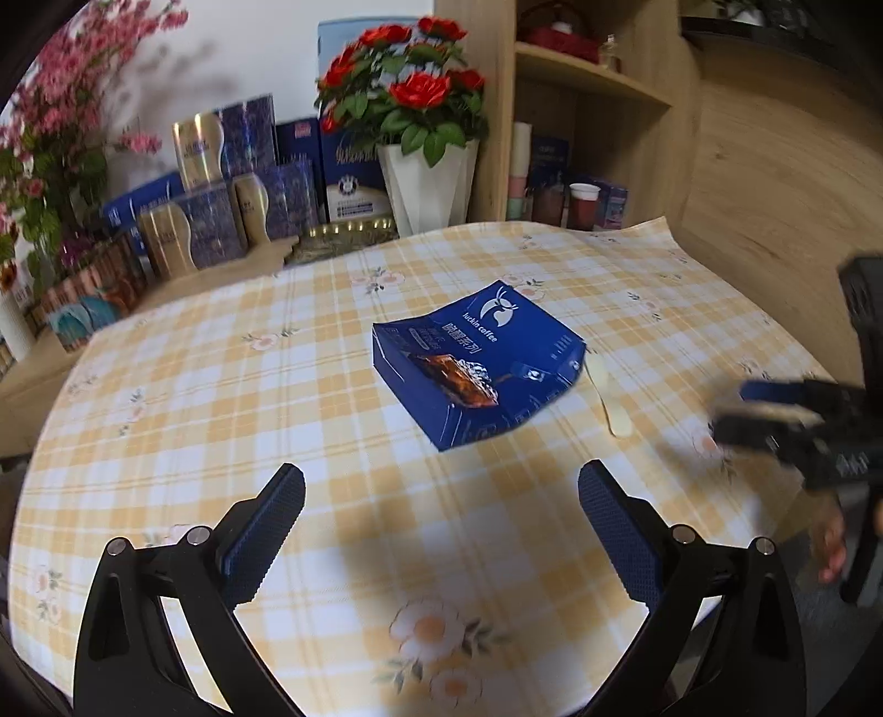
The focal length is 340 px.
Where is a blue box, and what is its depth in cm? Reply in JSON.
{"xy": [461, 367], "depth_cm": 27.3}
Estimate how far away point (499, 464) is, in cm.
22.6
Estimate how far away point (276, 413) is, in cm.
25.7
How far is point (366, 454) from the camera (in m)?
0.232
